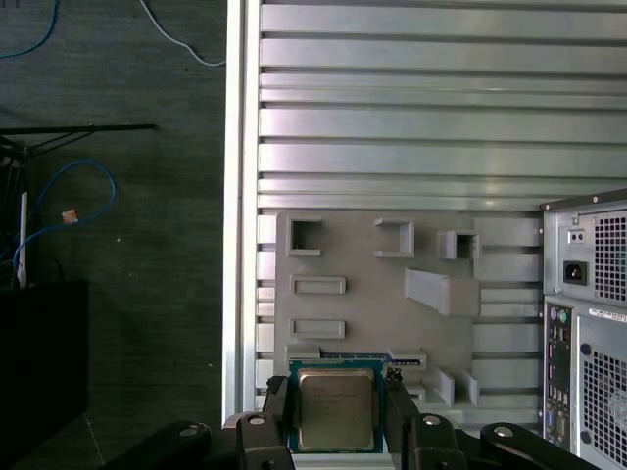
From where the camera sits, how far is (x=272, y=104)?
1.437 feet

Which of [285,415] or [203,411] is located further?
[203,411]

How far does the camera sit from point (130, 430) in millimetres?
1263

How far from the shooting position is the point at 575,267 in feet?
1.297

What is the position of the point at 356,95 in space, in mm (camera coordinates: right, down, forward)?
(49, -163, 437)

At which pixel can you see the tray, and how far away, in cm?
(361, 294), 42.5 cm

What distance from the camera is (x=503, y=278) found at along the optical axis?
1.430ft

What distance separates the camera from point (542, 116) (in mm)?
439

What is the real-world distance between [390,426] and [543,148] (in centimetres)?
42.3

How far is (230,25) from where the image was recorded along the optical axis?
17.14 inches

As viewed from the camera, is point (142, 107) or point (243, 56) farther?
point (142, 107)

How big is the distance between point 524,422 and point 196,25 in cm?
141.3

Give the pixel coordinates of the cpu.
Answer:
(337, 408)

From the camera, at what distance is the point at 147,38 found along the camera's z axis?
1294 millimetres

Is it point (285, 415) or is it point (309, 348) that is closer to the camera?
point (285, 415)

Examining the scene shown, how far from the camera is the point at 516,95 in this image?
17.28 inches

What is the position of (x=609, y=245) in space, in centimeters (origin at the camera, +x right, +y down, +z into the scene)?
(27.3, 0.5, 35.3)

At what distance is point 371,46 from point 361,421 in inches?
16.20

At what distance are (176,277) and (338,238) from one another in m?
0.979
